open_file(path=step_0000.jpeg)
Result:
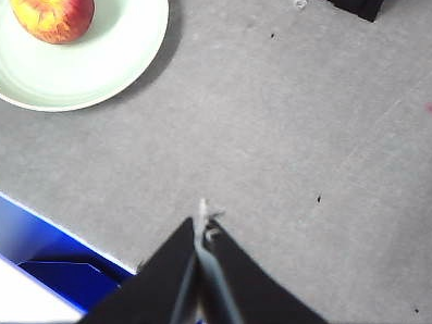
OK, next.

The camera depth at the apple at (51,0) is 42.0 cm.
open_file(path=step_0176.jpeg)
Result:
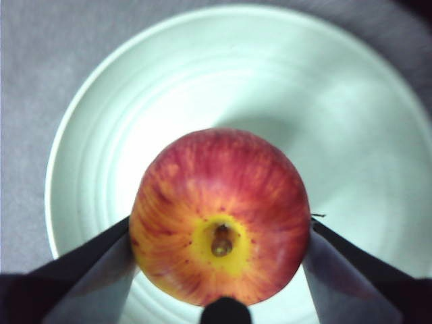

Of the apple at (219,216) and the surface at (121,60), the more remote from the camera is the surface at (121,60).
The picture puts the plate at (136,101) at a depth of 17.2 cm.
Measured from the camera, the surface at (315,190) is 17.2 cm away.
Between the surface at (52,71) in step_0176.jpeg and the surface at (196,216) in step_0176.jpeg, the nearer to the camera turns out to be the surface at (196,216) in step_0176.jpeg.
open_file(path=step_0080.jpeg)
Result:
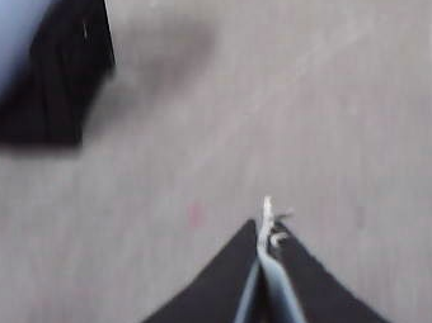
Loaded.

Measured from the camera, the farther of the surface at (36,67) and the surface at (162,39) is the surface at (162,39).
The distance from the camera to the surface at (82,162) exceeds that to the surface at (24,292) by 8.2 cm.
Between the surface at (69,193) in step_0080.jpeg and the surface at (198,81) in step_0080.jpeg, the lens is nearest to the surface at (69,193) in step_0080.jpeg.
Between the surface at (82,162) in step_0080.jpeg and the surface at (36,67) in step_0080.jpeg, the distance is 6.5 cm.
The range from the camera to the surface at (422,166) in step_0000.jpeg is 43.4 cm.
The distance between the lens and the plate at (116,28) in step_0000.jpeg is 47.8 cm.
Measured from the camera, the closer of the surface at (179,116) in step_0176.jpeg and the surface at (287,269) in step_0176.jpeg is the surface at (287,269) in step_0176.jpeg.
